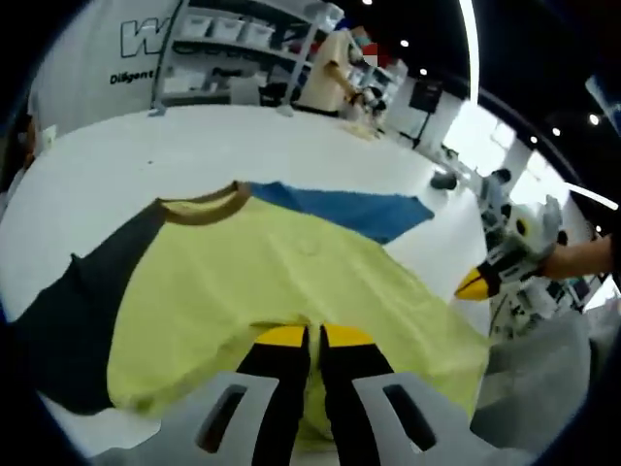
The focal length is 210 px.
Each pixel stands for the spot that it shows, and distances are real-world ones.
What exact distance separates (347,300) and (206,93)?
212.1 centimetres

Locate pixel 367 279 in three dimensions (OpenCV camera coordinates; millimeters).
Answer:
(60, 52, 227)

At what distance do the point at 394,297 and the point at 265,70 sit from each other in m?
3.095

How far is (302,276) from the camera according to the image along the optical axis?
8.00 inches

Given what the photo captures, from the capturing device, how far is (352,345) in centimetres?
8.0

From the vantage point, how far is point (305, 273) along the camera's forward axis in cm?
20.7

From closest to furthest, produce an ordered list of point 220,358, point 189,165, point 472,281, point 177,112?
point 220,358 < point 472,281 < point 189,165 < point 177,112

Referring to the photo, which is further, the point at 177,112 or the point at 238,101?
the point at 238,101

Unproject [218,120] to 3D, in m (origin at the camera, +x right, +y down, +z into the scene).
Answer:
(-0.313, -0.365, 0.550)

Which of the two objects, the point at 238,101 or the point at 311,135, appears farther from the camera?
the point at 238,101

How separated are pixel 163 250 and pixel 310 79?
1.506 meters

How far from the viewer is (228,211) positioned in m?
0.237

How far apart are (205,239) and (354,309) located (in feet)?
0.551

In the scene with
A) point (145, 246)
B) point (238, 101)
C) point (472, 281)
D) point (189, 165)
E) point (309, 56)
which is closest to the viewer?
point (145, 246)

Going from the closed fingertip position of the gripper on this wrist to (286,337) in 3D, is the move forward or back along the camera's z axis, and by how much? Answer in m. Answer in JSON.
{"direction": "back", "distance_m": 0.034}

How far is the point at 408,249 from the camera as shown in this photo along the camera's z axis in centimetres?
31.4

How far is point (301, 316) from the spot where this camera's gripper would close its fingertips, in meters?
0.049

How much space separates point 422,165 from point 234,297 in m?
1.256

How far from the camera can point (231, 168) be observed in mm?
331

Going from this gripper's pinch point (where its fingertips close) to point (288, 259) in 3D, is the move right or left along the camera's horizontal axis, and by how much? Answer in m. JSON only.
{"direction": "left", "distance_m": 0.025}

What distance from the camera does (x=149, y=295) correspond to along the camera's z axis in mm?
128

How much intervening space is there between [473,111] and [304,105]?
4.803 m

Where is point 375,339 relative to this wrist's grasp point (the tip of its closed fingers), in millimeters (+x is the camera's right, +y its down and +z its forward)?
(60, 49, 46)

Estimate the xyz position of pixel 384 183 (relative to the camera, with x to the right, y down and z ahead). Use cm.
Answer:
(18.9, -13.6, 52.9)

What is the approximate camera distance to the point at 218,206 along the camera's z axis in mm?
237

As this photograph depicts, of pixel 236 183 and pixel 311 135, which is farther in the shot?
pixel 311 135

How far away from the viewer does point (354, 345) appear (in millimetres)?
81
